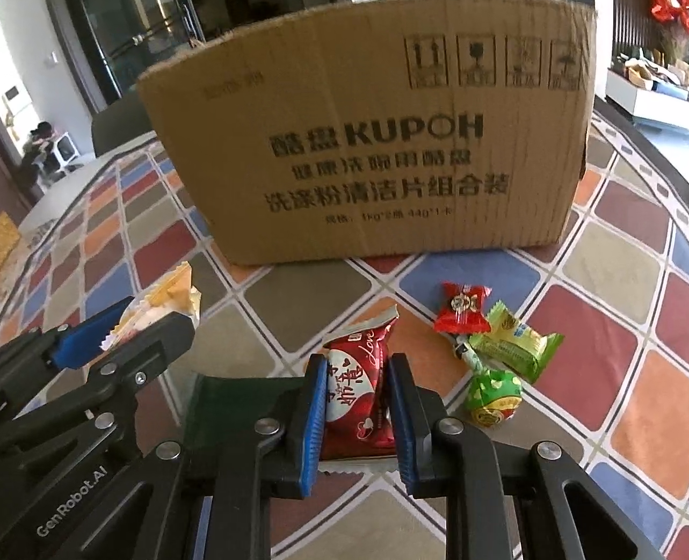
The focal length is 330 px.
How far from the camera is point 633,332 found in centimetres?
13.5

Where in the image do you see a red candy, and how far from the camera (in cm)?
(463, 307), 15.9 cm

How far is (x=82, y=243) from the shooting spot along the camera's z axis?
36.1cm

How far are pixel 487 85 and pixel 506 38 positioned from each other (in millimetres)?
24

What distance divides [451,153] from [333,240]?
89 millimetres

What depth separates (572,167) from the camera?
0.136 m

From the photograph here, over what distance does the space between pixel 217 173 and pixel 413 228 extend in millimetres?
116

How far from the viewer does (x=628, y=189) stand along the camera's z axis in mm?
204

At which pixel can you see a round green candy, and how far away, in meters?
(492, 393), 0.123 meters

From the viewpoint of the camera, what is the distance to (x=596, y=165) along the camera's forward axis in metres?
0.232

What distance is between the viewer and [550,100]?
112 mm

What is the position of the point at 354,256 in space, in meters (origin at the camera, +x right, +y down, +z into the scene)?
(0.007, -0.015, 0.214)

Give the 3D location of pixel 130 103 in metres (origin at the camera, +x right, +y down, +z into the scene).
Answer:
(-0.631, -0.509, 0.716)

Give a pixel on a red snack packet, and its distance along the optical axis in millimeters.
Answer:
[358,388], 106 millimeters

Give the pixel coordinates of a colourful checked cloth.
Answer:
(648,334)

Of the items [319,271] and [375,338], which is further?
[319,271]

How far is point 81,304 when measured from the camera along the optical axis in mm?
269

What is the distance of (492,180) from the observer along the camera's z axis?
153mm

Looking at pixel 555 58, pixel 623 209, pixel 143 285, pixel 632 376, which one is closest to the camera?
pixel 555 58

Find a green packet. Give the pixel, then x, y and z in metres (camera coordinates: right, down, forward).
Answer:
(514,348), at (0.080, 0.033, 0.140)

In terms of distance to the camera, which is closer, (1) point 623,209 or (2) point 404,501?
(2) point 404,501

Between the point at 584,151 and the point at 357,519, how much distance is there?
0.210 m
